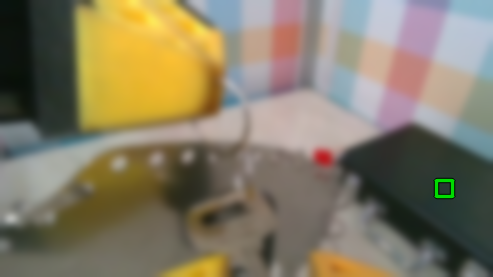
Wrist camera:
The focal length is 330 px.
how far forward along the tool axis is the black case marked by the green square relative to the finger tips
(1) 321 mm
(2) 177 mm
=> (1)
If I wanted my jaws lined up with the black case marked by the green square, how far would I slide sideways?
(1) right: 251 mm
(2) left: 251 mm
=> (1)
